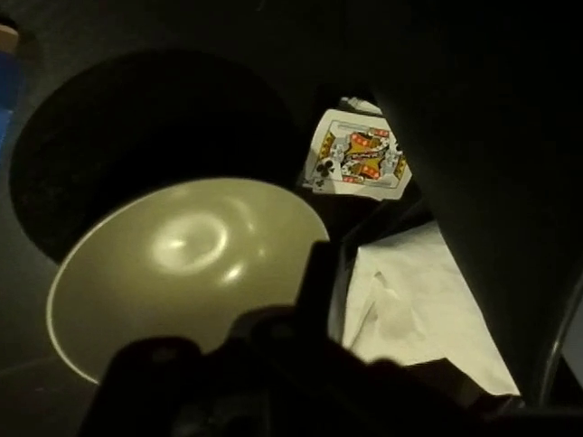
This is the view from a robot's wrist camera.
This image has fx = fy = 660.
how much farther is the spot at (192, 249) compared to the spot at (376, 19)
[inches] No need to be exact. Digits only. Answer: 5
How far does the bowl near (180, 286) lie from the point of view of this shot, in inches? No need to be exact. Digits only. Answer: 18
What's the z-distance of the spot at (311, 8) from the camera, in inches? No need to be exact. Digits only. Answer: 15
Find the depth of the spot at (100, 113). [inches] No need to be exact. Digits only. Answer: 15
